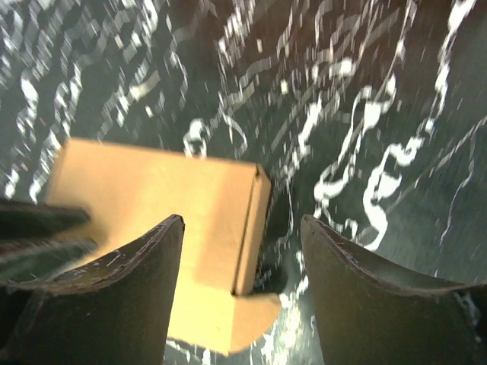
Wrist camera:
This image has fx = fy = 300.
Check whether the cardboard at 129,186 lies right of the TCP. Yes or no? No.
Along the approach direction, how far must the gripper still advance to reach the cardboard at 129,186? 7.1 centimeters.
